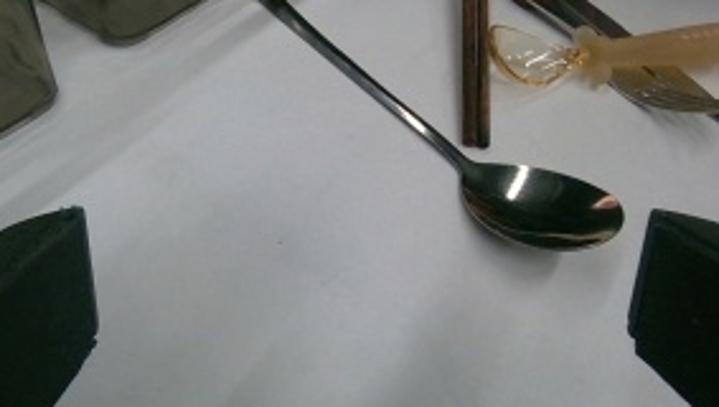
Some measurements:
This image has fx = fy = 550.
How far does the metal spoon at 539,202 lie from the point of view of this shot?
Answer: It's 17.3 cm away.
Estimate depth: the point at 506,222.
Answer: About 17.0 cm.
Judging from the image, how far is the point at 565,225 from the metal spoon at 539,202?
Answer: Roughly 1.1 cm.
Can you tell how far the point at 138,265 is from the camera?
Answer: It's about 15.1 cm away.
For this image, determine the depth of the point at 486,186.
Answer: The depth is 18.1 cm.
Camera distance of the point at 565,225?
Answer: 16.5 cm.
